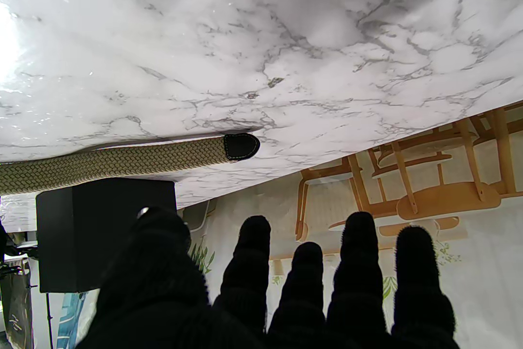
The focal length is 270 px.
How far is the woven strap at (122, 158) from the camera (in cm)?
27.0
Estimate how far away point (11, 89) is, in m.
0.16
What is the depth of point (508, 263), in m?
0.46
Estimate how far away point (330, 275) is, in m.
0.60
